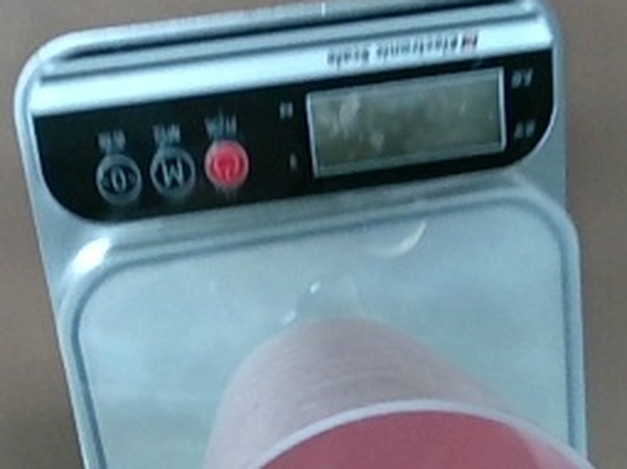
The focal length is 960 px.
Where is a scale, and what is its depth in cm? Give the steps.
Pixel: (244, 173)
Edge pixels: (57, 324), (571, 224)
Size in the image = √((571 − 57)² + (324 − 224)²) = 524 px
Physical size ≈ 14.3 cm
Depth = focal length × physical size / size in the image = 960 × 14.3 / 524 = 26.2 cm
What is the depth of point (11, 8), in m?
0.255
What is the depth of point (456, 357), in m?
0.270
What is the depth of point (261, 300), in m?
0.259
